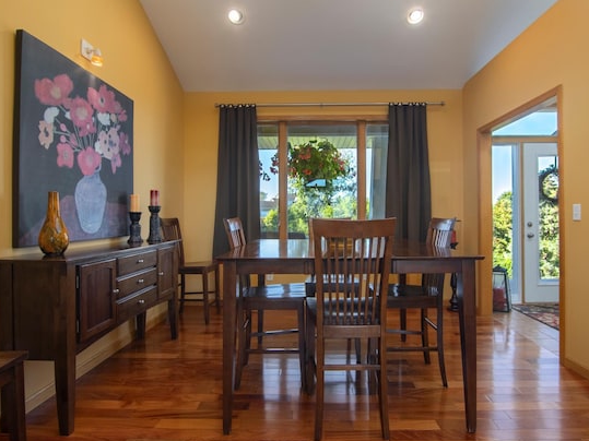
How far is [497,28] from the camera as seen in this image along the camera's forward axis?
336 centimetres

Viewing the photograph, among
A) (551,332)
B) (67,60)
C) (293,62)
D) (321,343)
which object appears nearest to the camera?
(321,343)

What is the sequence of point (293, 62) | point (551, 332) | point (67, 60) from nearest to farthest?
point (67, 60), point (551, 332), point (293, 62)

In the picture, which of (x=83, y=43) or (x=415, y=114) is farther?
(x=415, y=114)

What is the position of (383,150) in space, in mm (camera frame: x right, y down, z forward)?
(1103, -878, 4498)

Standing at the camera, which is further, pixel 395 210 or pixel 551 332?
pixel 395 210

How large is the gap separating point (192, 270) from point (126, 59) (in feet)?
6.42

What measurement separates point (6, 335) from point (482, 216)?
4048mm

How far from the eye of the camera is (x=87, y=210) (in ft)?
8.19

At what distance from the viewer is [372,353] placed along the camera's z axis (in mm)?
2360

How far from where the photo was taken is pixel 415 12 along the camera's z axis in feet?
10.9

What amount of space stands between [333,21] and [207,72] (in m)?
1.55

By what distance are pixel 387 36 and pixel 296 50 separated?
3.09 ft

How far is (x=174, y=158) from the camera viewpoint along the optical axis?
418 centimetres

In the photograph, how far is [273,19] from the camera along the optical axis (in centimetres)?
351

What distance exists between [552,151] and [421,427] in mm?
4096

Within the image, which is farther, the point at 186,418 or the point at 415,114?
the point at 415,114

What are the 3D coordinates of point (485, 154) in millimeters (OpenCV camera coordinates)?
(2075, -718, 3901)

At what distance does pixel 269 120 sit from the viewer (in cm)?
449

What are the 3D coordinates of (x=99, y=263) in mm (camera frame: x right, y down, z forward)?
(-1095, 242, 2081)

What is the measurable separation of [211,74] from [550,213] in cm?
443

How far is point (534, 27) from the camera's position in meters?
2.88

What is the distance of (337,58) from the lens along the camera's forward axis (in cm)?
393
